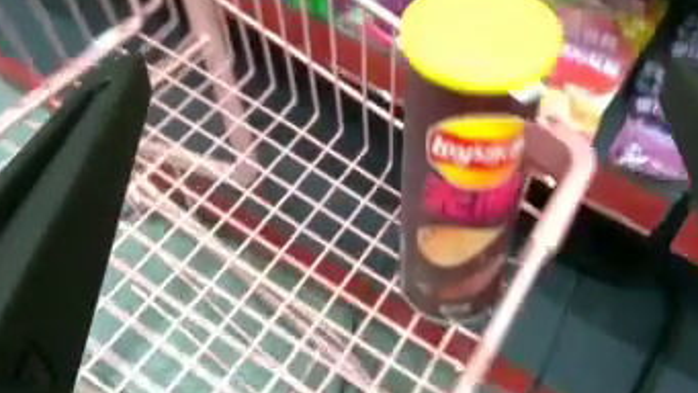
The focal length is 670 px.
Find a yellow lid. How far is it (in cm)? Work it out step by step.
Location: (480, 29)
Edge pixels: (400, 37), (561, 37)
Size in the image = 561 - 400 = 161 px
Real size ≈ 7.0 cm
Depth = focal length * real size / size in the image = 670 * 7.0 / 161 = 29.1 cm
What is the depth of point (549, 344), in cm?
92.6
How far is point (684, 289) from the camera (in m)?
0.984
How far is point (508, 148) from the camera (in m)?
0.308
